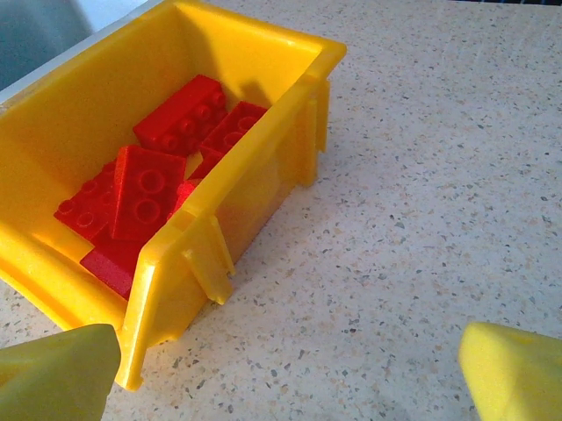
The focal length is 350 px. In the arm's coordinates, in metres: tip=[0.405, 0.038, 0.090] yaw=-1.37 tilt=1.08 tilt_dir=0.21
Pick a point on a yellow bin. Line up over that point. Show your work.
Yellow bin: pixel (65, 126)
Spot straight below the gripper: (293, 389)
Offset right in the image ≈ -0.115 m
Offset up in the image ≈ 0.114 m
Image right, in the arm's axes = (cos(yaw), sin(yaw)) = (cos(-1.37), sin(-1.37)) = (0.199, -0.980)
Image up, in the arm's axes = (-sin(yaw), cos(yaw)) = (0.980, 0.199)
Move = offset right × image right + offset up × image up = -0.115 × (0.199, -0.980) + 0.114 × (0.980, 0.199) = (0.089, 0.135) m
Goal = tip + move = (0.405, 0.038) + (0.089, 0.135) = (0.494, 0.173) m
Length of the move = √(0.089² + 0.135²) = 0.162 m
Lined up before the move (within 0.02 m)? 0.162 ≥ 0.02, so no
